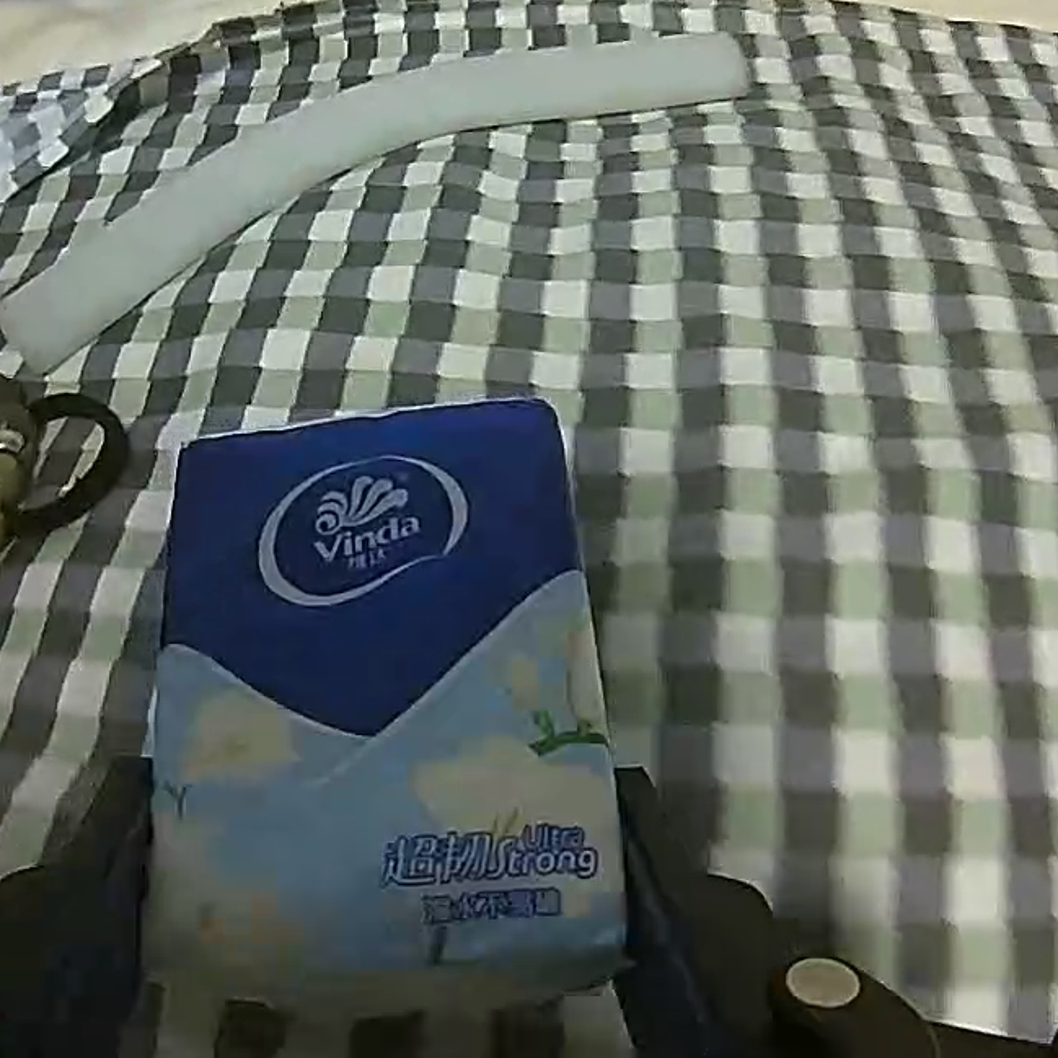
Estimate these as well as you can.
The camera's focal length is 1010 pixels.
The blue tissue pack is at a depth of 104 mm.
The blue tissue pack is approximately 50 mm in width.
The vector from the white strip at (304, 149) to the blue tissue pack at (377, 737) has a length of 183 mm.
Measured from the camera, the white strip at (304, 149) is 243 mm away.
